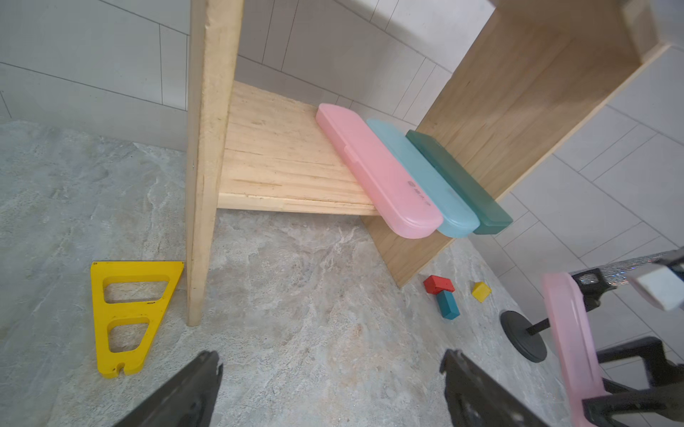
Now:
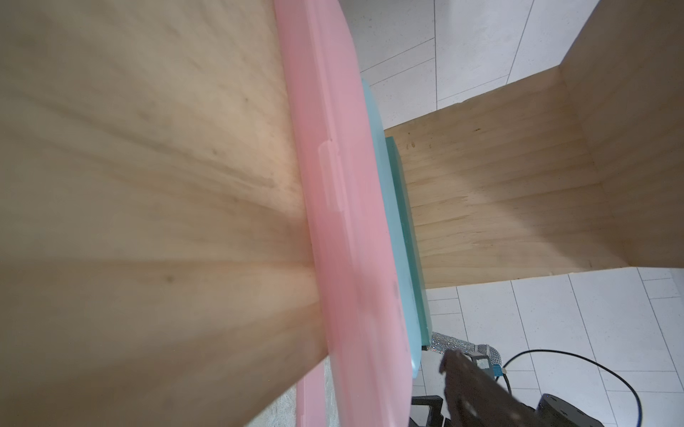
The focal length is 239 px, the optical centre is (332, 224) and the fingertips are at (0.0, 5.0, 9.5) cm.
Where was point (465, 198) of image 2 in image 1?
[485, 125]
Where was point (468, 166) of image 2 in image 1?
[475, 106]
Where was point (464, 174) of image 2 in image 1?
[476, 113]
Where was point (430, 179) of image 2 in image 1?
[457, 132]
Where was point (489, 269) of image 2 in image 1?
[530, 153]
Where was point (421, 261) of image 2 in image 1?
[480, 183]
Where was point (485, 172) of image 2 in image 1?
[488, 101]
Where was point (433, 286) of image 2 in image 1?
[497, 194]
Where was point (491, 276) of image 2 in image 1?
[535, 156]
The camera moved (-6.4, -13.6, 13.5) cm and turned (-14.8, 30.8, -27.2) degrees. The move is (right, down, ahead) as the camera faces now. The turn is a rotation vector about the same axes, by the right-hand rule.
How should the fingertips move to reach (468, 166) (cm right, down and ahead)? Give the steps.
In image 1: (475, 106)
Lens distortion: small, but non-square pixels can throw off triangulation
Depth: about 28.0 cm
Right of the camera: about 15.9 cm
Down from the camera: about -6.4 cm
Offset = (right, down, depth) - fingertips = (15.9, -6.4, 28.0) - (0.0, 5.0, 9.5) = (15.9, -11.4, 18.5) cm
Is that point where the fingertips would close? no
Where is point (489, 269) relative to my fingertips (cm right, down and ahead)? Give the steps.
In image 1: (530, 153)
Lens distortion: small, but non-square pixels can throw off triangulation
Depth: about 25.7 cm
Right of the camera: about 16.9 cm
Down from the camera: about 4.5 cm
Offset = (right, down, depth) - fingertips = (16.9, 4.5, 25.7) - (0.0, 5.0, 9.5) = (16.9, -0.5, 16.2) cm
Is that point where the fingertips would close? no
